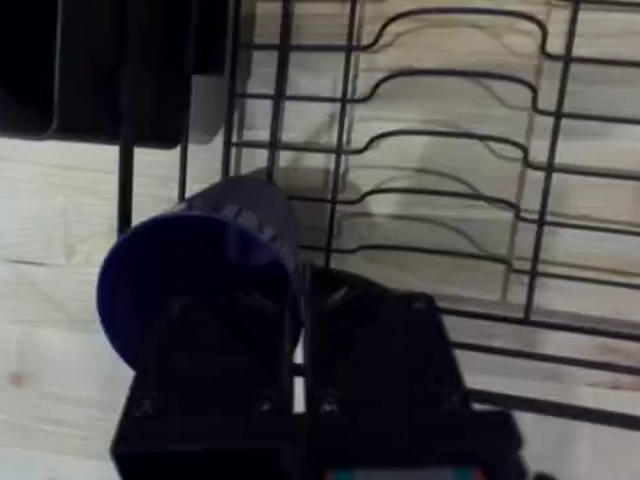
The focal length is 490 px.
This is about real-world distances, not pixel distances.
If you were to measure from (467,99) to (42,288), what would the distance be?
29.4 cm

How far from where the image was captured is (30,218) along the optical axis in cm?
31.3

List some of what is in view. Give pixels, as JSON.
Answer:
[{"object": "dark blue cup", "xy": [208, 260]}]

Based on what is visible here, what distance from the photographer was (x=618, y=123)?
26.5 centimetres

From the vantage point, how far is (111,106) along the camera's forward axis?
0.188m

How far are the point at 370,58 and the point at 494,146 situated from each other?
8.4cm

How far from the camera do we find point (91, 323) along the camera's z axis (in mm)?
318

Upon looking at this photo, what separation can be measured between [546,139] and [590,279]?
3.18 inches

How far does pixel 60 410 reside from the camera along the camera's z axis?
1.081 ft

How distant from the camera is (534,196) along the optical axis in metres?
0.274

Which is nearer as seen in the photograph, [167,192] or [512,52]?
[512,52]

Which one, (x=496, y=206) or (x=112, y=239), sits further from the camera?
(x=112, y=239)

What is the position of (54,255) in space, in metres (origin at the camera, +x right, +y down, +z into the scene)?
(-0.177, 0.010, 0.314)

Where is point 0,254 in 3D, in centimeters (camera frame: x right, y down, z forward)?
(-21.7, 1.0, 31.9)

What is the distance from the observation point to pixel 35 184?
1.014 ft

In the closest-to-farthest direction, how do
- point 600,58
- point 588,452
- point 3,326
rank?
point 600,58 < point 588,452 < point 3,326

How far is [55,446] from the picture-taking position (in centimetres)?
33.4

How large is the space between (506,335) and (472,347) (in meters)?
0.020
